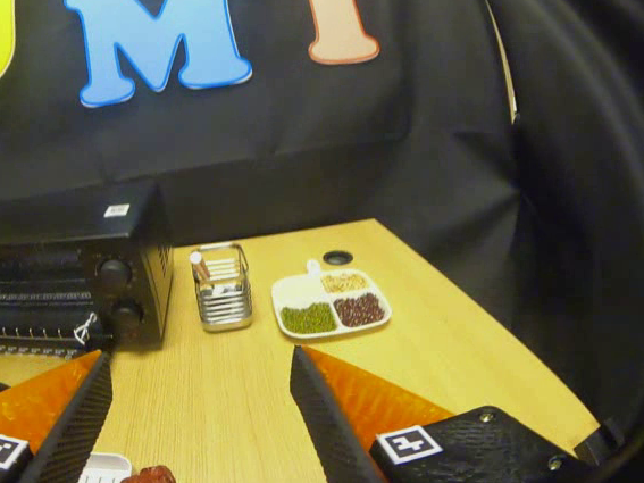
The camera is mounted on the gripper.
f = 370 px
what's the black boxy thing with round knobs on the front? a toaster oven
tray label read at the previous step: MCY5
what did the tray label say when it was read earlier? the tray label said MCY5.
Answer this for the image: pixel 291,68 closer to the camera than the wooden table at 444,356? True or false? false
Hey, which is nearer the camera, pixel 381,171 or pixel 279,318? pixel 279,318
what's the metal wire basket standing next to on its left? it's standing next to a black toaster oven.
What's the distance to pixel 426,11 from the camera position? ~0.638m
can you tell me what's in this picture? a gripper reaches over a light wooden table with a black toaster oven, a metal wire holder and a white divided plate of beans and grains, in front of a black cloth with big colourful letters.
